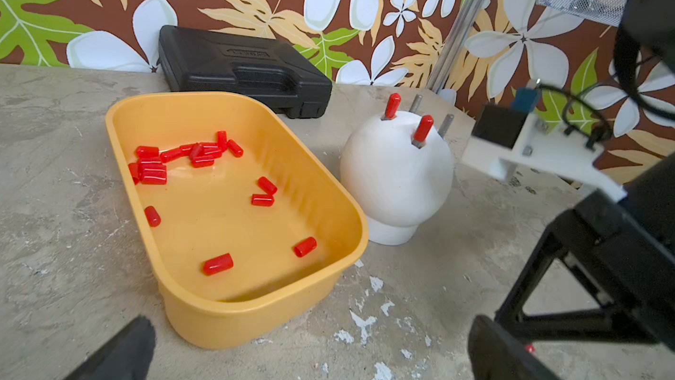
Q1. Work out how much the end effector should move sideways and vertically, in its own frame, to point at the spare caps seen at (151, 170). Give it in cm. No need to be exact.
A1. 16 centimetres to the left / 7 centimetres down.

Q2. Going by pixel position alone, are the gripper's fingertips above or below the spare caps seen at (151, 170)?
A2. Below.

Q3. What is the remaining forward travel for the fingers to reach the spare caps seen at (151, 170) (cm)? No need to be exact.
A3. 21 centimetres.

